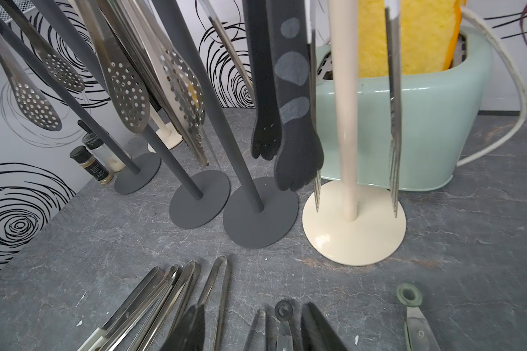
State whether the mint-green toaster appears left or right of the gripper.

Right!

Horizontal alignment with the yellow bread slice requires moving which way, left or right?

Right, as far as I can tell.

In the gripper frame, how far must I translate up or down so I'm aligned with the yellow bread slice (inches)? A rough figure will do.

That's 5 in up, gripper frame.

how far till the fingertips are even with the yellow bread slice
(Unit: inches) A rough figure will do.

Approx. 8 in.

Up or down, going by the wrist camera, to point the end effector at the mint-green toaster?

That's a move up.

